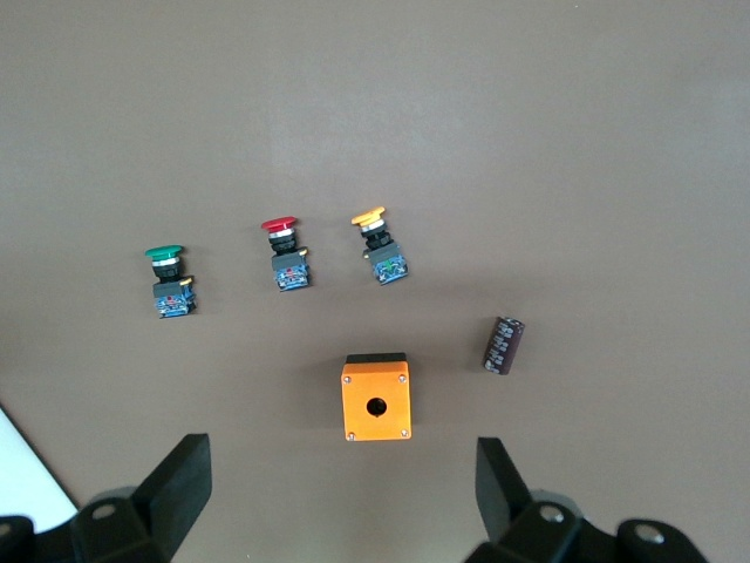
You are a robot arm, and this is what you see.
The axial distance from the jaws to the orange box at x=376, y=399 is 32.9 centimeters.
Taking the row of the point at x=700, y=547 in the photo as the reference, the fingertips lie above it.
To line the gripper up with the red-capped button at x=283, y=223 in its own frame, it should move 8.8 centimeters left and 8.6 centimeters up.
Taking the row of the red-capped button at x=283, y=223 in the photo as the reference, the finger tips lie below it.
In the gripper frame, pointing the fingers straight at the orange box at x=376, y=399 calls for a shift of 1.3 centimeters right and 10.7 centimeters down.
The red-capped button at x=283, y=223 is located 35.7 centimeters from the end effector's fingertips.
